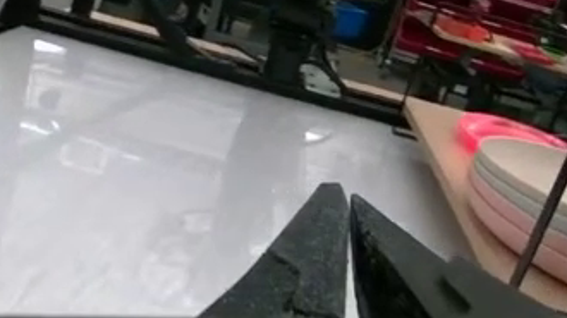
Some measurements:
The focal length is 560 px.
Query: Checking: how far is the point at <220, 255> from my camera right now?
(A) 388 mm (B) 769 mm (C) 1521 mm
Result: A
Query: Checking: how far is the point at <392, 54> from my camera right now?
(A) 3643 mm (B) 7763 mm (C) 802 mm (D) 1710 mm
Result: A
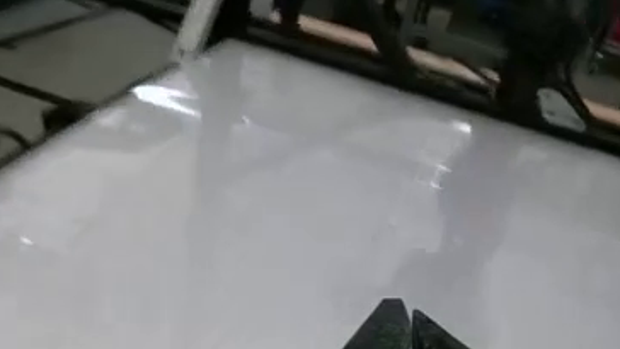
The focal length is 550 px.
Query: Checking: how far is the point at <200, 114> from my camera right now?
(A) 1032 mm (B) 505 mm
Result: B
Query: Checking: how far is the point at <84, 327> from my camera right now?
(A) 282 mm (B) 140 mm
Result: A
